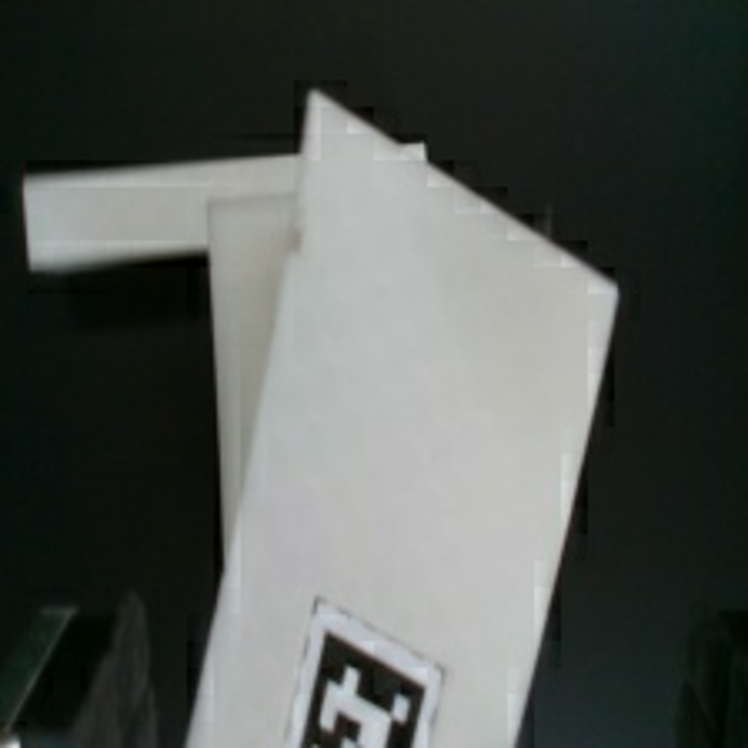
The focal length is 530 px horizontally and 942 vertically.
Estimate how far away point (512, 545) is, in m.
0.096
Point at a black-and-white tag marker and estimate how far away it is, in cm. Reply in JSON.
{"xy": [358, 686], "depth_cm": 9.5}
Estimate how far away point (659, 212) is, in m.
0.285
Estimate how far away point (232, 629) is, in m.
0.092
